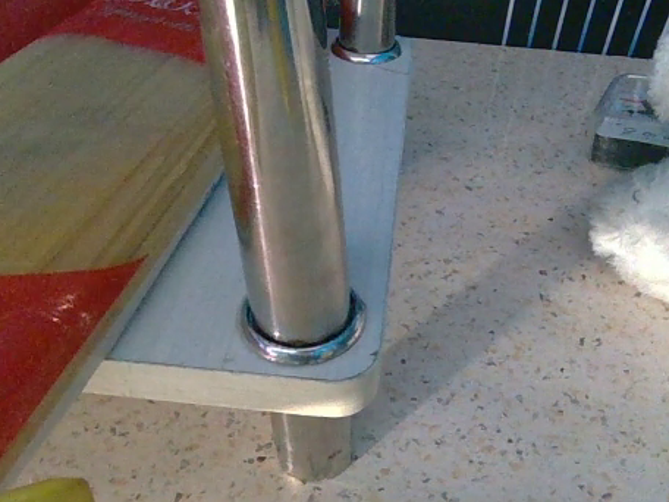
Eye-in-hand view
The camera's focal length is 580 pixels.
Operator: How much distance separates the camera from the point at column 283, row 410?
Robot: 13.8 cm
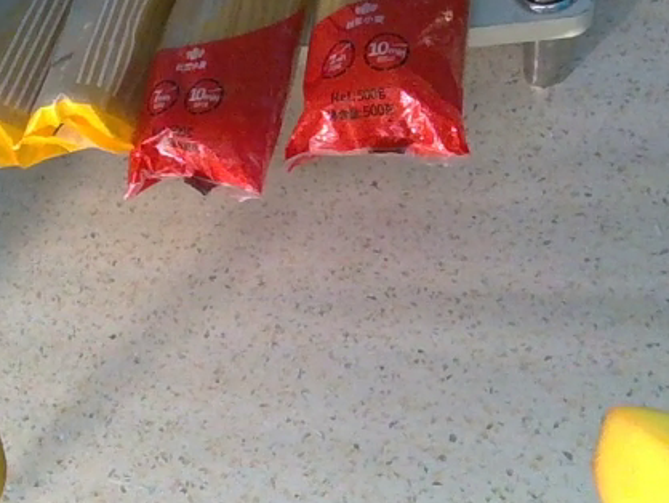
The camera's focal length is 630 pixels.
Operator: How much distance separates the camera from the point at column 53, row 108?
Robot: 31.5 cm
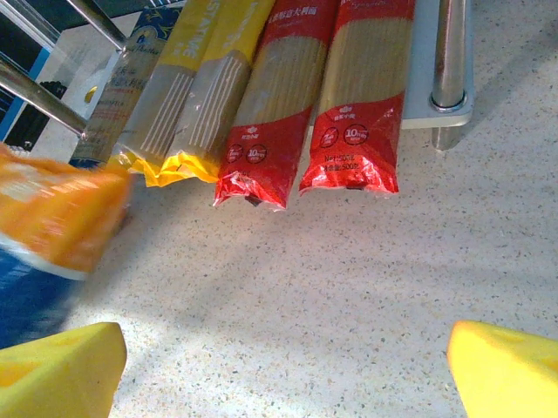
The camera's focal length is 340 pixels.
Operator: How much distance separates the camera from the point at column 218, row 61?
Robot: 37.6 cm
